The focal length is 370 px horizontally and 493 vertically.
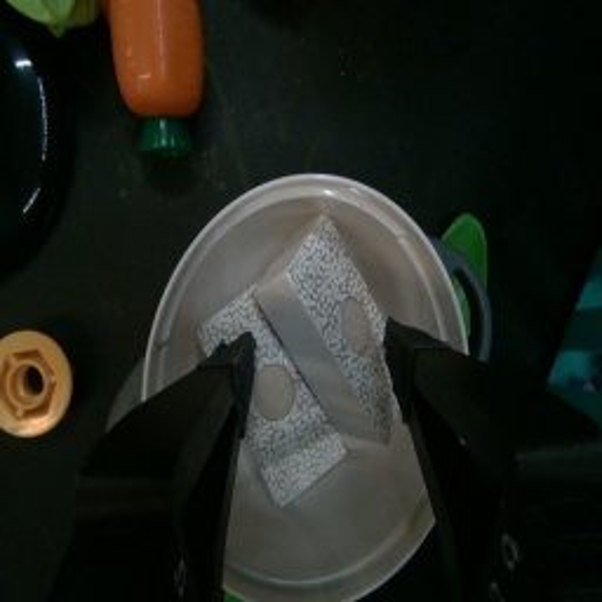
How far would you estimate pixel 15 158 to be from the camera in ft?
0.47

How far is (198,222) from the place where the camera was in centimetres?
17.6

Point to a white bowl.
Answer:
(212, 273)

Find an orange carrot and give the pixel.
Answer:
[156,52]

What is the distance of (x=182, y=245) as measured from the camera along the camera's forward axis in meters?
0.17

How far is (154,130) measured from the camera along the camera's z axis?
0.473ft

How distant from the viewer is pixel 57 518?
0.17 metres
